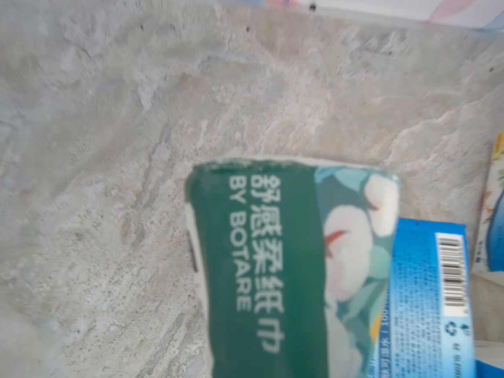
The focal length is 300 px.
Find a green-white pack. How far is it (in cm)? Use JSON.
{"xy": [290, 222], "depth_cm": 6.3}
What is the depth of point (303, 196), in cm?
6.5
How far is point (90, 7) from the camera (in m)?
0.257
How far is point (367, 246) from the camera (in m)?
0.067
